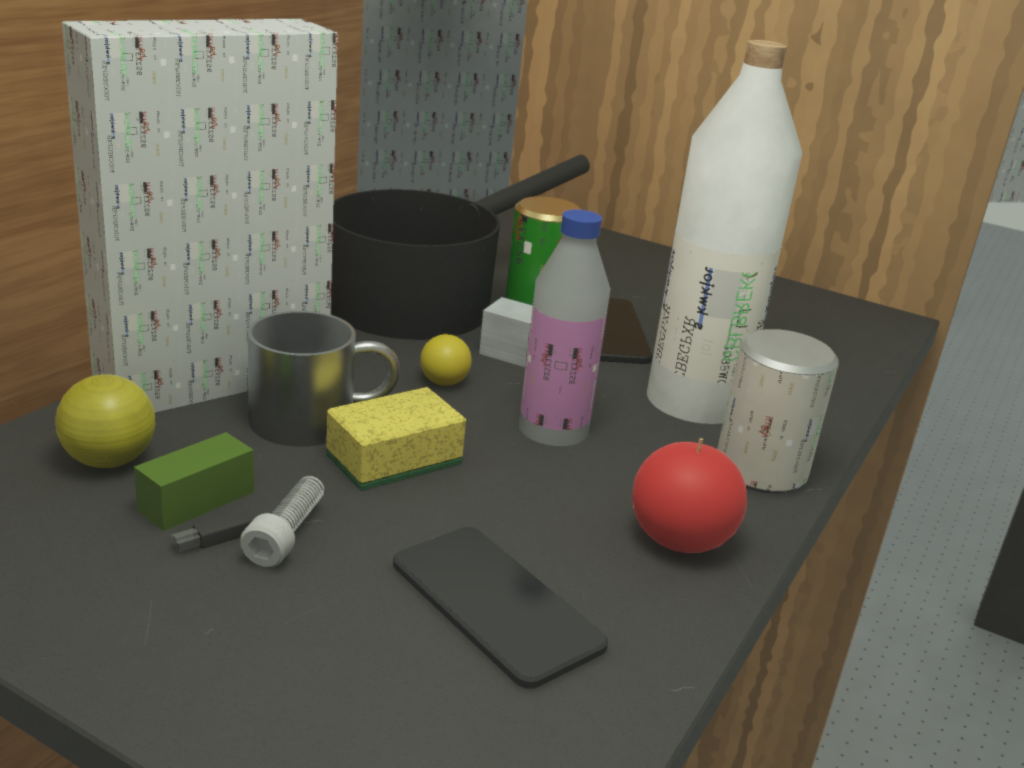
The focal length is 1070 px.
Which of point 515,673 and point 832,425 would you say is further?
point 832,425

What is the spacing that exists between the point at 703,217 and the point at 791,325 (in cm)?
33.2

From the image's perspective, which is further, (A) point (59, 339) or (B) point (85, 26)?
(A) point (59, 339)

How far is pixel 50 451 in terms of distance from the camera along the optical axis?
0.78 metres

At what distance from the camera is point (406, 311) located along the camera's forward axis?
39.47 inches

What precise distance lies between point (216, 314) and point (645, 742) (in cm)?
47.3

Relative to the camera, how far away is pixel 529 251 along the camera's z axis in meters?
1.02

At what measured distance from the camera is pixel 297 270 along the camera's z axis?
2.868 feet

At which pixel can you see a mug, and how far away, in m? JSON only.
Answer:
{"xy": [305, 380], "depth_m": 0.800}

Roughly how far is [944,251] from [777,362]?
1.620ft

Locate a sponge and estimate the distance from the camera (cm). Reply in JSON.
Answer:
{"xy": [394, 438], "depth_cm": 77.4}

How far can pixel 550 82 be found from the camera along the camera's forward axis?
134.0 centimetres

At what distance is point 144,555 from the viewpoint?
2.255 ft

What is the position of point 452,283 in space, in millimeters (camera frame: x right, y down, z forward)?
(-56, -94, 1003)

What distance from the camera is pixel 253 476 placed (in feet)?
2.48

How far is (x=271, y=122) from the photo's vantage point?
80.5 centimetres

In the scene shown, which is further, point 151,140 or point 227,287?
point 227,287

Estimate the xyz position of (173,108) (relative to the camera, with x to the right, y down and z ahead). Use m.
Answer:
(-0.238, -0.194, 0.755)

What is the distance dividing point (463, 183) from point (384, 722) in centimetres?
386.4
